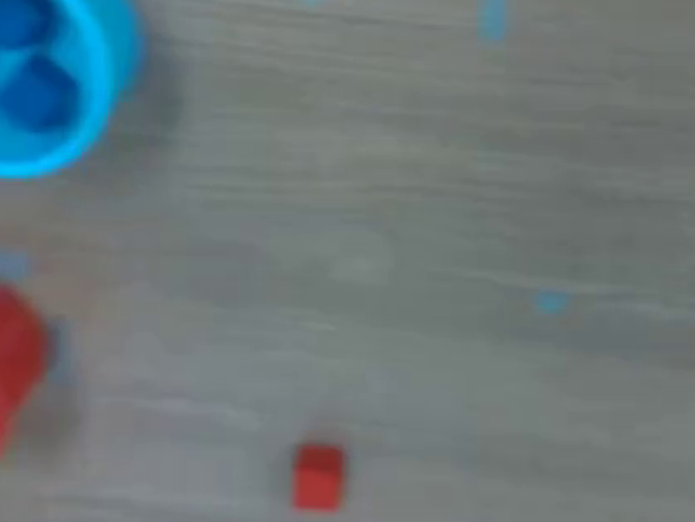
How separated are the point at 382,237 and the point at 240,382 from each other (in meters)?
0.12

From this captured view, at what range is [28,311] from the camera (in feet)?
1.83

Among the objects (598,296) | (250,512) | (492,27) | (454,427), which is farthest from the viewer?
(250,512)

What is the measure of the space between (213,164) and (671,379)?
26.3 centimetres

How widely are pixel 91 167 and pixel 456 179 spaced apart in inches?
7.43

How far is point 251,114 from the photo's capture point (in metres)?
0.50

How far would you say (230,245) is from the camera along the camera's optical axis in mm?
532

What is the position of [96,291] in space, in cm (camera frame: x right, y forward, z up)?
(-13.7, 55.2, -1.7)

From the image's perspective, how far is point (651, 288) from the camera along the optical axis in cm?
51.5

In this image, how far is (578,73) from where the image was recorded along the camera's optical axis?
47.8 cm

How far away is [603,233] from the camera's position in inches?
19.94

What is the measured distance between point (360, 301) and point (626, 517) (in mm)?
195

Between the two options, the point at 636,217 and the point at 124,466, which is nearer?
the point at 636,217

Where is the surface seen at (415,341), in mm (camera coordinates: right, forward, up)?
(36, 542, -43)

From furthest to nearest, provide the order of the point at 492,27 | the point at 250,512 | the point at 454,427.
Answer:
1. the point at 250,512
2. the point at 454,427
3. the point at 492,27

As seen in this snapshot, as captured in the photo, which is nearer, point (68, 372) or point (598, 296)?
point (598, 296)

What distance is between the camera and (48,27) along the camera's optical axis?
0.49 m

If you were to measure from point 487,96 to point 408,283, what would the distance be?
107 mm

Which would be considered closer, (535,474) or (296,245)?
(296,245)

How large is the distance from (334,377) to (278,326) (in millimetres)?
43

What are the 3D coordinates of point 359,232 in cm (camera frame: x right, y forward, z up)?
(0.6, 52.1, 1.5)

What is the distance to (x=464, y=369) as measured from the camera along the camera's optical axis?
54.5 centimetres

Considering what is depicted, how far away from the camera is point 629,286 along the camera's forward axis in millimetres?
516
